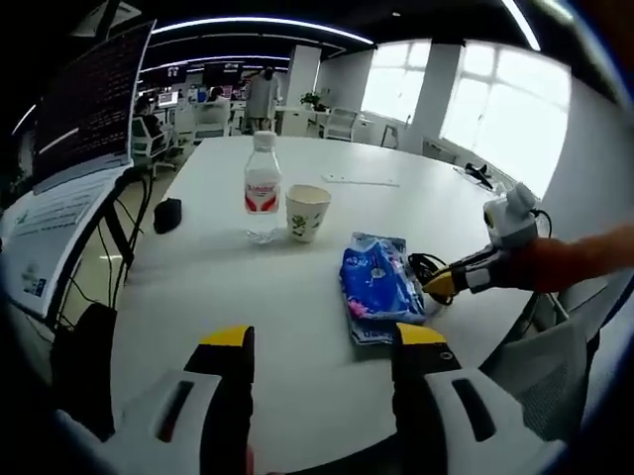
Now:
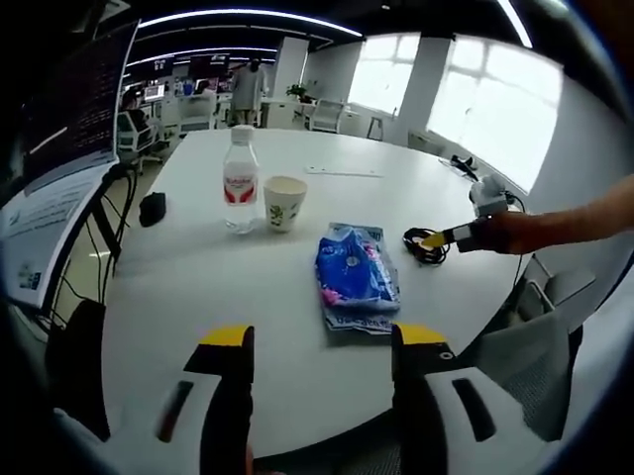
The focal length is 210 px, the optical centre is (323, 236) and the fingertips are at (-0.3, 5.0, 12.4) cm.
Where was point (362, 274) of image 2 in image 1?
[388, 286]
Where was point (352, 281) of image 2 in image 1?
[378, 293]
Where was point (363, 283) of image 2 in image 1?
[389, 296]
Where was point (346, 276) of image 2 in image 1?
[372, 288]
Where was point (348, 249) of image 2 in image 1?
[372, 261]
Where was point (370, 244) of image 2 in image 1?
[394, 256]
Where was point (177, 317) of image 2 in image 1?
[193, 327]
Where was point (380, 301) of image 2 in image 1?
[408, 314]
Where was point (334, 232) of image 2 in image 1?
[357, 242]
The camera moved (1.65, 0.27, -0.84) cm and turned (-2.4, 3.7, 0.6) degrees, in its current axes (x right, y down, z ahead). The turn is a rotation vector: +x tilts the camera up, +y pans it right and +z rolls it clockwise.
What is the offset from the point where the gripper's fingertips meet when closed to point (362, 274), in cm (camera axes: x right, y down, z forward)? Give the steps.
Match in image 1: (388, 286)
Lens distortion: too large to triangulate
Depth ≈ 28.2 cm
Right of the camera ≈ 5.3 cm
Down from the camera ≈ 5.3 cm
From the fingertips = (right, down, depth) - fingertips = (5.3, 5.3, 28.2) - (-0.3, 5.0, 12.4) = (5.6, 0.3, 15.8) cm
Would closing now pinch that exact spot? no
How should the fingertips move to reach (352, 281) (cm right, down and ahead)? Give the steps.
Match in image 1: (378, 293)
Lens distortion: too large to triangulate
Depth ≈ 28.2 cm
Right of the camera ≈ 3.9 cm
Down from the camera ≈ 6.2 cm
From the fingertips = (right, down, depth) - fingertips = (3.9, 6.2, 28.2) - (-0.3, 5.0, 12.4) = (4.2, 1.2, 15.8) cm
Would closing now pinch that exact spot? no
